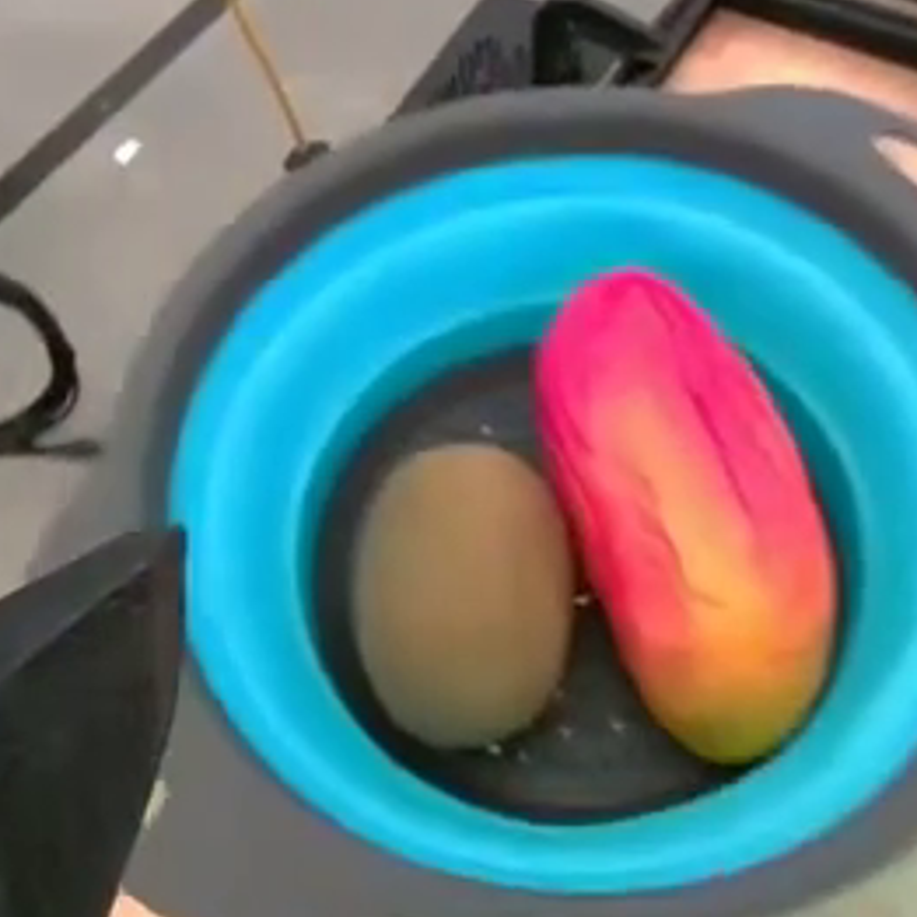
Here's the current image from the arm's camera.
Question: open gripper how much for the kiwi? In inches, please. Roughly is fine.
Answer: 2 inches

